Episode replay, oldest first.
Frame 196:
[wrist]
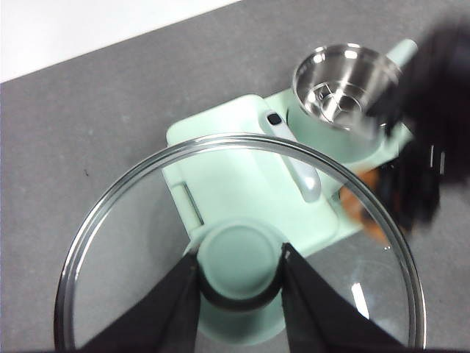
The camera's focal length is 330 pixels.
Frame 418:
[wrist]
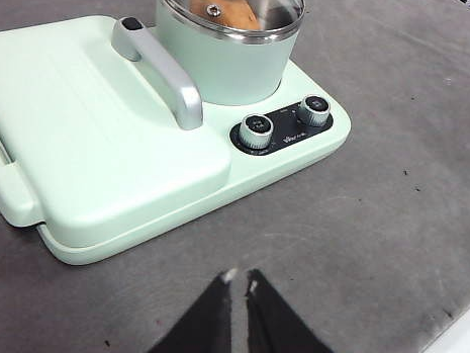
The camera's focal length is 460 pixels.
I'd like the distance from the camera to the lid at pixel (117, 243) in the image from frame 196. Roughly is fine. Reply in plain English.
It's roughly 20 in from the lens.
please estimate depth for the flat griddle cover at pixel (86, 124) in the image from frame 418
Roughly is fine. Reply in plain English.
Around 16 in.
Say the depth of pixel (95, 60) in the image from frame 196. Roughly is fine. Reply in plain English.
27 in, roughly.
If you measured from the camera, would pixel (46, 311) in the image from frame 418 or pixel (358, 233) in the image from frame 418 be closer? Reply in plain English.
Pixel (46, 311) in the image from frame 418, it seems.
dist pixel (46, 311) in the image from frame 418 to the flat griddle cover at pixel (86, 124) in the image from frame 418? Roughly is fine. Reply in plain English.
Somewhere around 6 in.
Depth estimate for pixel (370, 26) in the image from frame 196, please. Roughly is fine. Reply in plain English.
About 28 in.
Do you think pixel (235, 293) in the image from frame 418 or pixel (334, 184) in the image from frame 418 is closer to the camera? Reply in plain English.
It looks like pixel (235, 293) in the image from frame 418 is nearer.
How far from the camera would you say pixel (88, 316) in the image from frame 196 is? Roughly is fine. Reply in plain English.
About 18 in from the camera.
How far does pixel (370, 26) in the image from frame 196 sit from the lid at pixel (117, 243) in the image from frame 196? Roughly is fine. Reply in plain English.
The distance is about 26 in.
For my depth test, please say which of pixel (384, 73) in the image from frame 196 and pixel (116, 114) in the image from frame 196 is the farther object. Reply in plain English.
It's pixel (116, 114) in the image from frame 196.
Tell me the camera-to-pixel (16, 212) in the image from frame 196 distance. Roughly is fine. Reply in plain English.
Roughly 21 in.
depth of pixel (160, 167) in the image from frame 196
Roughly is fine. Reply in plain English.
I'd estimate 7 in.
